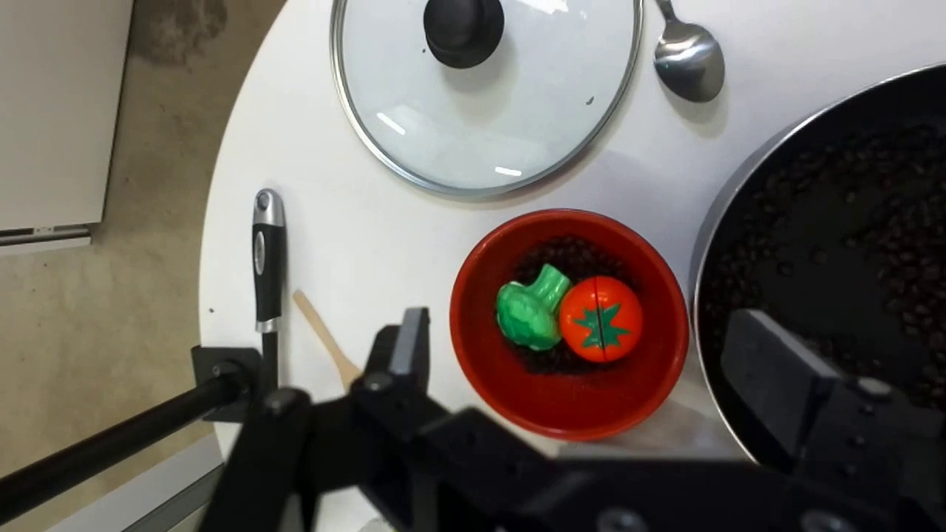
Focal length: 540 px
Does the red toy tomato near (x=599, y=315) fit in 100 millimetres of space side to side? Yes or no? Yes.
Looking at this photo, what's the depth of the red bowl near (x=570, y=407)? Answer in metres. 0.380 metres.
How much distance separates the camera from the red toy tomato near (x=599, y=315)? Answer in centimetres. 35.8 centimetres.
